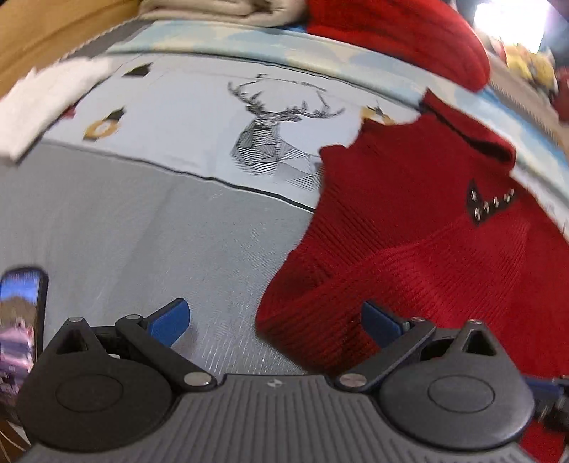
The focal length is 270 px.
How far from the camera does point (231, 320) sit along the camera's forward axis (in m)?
0.19

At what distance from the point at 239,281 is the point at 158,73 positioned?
1.379 ft

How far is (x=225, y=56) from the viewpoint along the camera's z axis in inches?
17.19

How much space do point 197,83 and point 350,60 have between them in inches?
14.45

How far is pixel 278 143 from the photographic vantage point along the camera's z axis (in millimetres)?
304

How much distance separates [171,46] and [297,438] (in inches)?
26.29

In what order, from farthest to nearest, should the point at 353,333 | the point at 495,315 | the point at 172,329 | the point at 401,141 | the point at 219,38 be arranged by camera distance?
the point at 219,38 > the point at 401,141 > the point at 495,315 > the point at 353,333 > the point at 172,329

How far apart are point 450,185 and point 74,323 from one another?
393mm

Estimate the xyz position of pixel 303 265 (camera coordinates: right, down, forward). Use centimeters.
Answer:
(2.0, 2.2, 20.3)

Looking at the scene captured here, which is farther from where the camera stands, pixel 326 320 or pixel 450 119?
pixel 450 119

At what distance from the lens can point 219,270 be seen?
0.700 feet

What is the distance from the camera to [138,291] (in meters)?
0.19

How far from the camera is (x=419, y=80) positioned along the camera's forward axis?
0.50 meters

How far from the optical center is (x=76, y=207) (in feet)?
0.74

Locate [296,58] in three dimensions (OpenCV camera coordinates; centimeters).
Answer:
(3.7, -36.6, 45.1)

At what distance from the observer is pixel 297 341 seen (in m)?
0.17

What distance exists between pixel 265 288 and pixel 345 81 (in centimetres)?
43.2

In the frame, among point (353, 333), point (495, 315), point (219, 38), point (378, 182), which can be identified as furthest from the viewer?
point (219, 38)

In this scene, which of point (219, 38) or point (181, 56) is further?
point (219, 38)

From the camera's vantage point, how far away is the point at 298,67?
443 millimetres

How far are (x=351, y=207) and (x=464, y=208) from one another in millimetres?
171

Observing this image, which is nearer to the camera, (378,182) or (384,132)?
(378,182)

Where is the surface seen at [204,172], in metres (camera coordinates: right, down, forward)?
(-0.078, -0.067, 0.266)
